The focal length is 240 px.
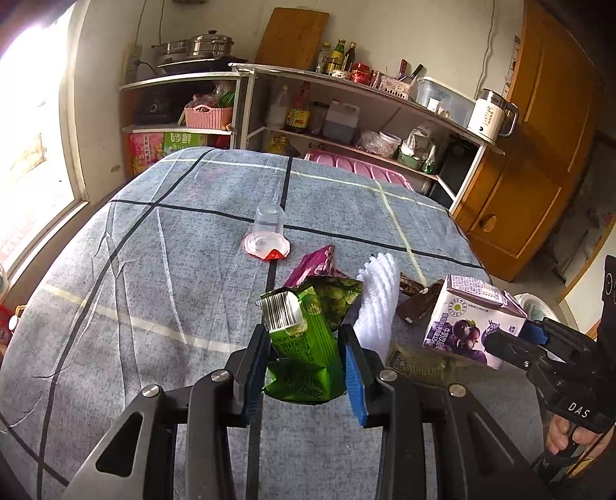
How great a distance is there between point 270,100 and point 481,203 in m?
1.231

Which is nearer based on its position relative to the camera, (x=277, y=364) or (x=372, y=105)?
(x=277, y=364)

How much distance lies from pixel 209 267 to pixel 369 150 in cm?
113.6

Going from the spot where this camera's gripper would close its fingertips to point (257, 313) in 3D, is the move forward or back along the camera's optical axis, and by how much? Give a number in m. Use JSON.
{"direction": "forward", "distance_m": 0.050}

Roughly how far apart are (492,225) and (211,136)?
5.169 feet

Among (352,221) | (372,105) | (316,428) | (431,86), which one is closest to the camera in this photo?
(316,428)

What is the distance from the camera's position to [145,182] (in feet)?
0.933

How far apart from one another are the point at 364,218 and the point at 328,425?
263 mm

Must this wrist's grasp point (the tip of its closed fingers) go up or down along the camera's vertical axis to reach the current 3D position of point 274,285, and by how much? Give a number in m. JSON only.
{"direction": "up", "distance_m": 0.021}

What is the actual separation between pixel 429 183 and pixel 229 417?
149.2cm

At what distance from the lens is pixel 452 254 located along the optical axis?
12.10 inches

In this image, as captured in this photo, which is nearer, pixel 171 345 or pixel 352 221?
pixel 171 345

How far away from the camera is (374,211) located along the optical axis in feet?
1.105

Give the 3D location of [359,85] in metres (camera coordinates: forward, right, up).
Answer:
(0.642, 0.192, 0.659)

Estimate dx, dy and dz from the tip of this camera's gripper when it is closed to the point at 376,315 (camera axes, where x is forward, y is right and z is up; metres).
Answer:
(0.026, 0.049, 0.003)

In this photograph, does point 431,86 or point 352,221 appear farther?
point 431,86

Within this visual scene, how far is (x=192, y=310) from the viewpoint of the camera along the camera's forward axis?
0.169 m

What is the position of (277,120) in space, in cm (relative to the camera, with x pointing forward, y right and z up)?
(102.0, -14.3, 75.0)

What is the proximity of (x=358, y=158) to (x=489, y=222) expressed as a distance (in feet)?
2.756

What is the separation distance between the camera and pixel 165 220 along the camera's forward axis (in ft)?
0.756

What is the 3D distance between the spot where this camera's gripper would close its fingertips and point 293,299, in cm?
3.4

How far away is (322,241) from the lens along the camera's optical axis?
0.857ft

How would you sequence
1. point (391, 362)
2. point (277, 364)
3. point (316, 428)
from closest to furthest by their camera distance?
point (277, 364) → point (316, 428) → point (391, 362)

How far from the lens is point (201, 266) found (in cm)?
19.9

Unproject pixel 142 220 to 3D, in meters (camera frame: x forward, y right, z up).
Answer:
(0.222, -0.188, 0.056)

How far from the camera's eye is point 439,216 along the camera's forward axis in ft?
1.262

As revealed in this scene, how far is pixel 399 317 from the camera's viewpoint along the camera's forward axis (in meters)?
0.207
